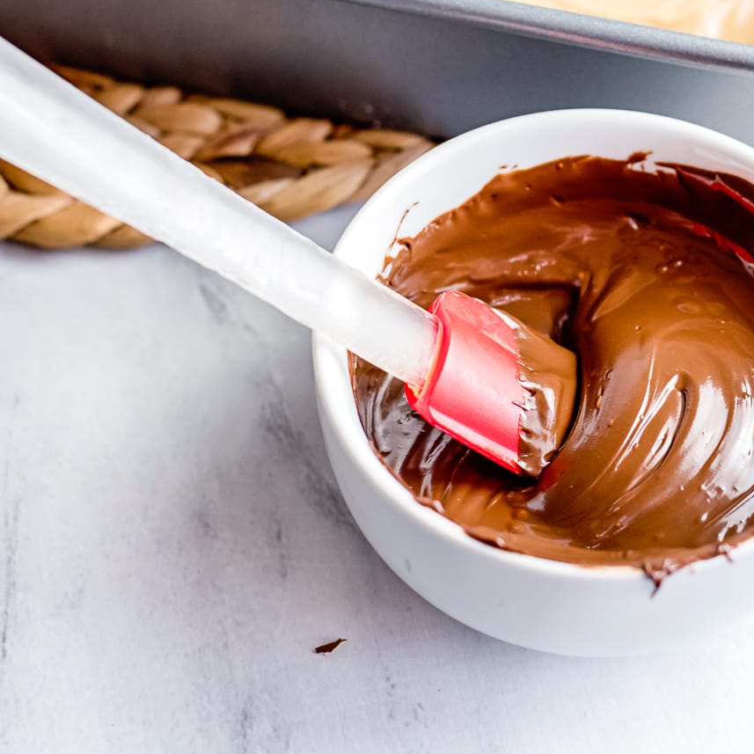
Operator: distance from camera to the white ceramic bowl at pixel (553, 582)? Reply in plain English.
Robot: Roughly 360 mm from the viewpoint.
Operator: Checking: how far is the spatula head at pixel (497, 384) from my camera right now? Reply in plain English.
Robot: Roughly 394 mm.
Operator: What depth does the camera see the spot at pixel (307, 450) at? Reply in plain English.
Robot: Roughly 440 mm.
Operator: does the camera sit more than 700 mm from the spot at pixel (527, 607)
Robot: Nope.
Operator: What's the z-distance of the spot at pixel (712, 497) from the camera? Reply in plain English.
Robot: I'd say 387 mm.
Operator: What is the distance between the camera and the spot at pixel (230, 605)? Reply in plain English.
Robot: The camera is 415 mm from the spot at pixel (230, 605).
